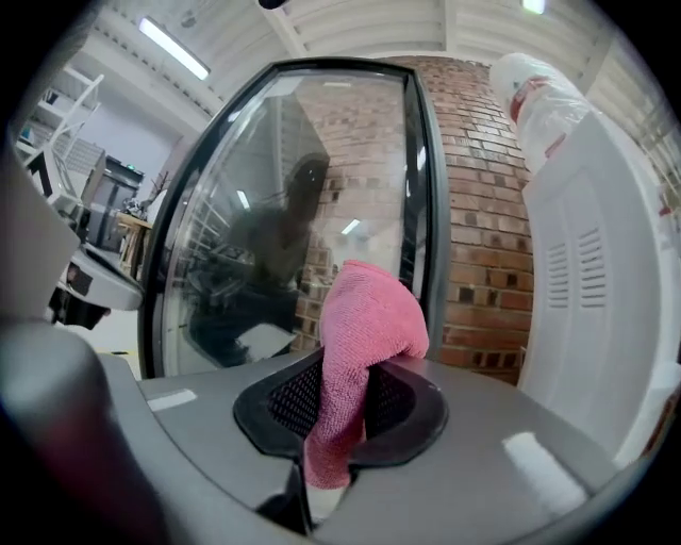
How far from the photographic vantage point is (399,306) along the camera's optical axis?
96 mm

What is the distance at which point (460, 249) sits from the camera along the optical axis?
0.43 meters

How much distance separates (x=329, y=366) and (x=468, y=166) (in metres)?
0.75

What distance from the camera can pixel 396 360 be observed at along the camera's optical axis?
0.250 ft

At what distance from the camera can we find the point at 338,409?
7.9 cm

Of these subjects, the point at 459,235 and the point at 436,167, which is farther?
the point at 459,235

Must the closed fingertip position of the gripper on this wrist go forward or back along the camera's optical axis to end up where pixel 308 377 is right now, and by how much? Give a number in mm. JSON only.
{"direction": "back", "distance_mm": 30}

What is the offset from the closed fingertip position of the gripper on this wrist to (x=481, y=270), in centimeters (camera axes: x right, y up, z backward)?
(42.9, 4.7, -29.2)

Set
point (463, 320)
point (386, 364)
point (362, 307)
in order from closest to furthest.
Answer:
point (386, 364) < point (362, 307) < point (463, 320)

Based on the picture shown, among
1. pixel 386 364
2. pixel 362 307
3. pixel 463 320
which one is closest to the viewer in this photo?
pixel 386 364

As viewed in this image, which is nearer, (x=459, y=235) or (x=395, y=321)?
(x=395, y=321)

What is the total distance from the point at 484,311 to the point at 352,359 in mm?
519

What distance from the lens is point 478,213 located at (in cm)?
42.3

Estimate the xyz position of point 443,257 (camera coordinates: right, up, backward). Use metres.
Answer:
(0.095, 0.011, -0.137)

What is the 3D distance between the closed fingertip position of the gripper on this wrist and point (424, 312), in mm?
90

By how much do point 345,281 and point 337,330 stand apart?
3.2cm

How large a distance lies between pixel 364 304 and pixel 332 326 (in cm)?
2.4

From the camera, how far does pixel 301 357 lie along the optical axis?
0.284 ft

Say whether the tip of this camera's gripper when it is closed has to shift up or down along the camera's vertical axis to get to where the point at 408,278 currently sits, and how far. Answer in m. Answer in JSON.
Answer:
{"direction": "up", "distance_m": 0.044}

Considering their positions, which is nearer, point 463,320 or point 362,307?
point 362,307

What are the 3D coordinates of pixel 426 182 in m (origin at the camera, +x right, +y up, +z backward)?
(0.095, 0.099, -0.158)

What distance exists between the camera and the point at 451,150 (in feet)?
1.56

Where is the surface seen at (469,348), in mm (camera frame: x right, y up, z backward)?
(375, -235, -372)

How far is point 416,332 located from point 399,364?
25 millimetres

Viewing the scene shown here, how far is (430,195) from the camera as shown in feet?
0.50

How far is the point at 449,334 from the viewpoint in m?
0.40
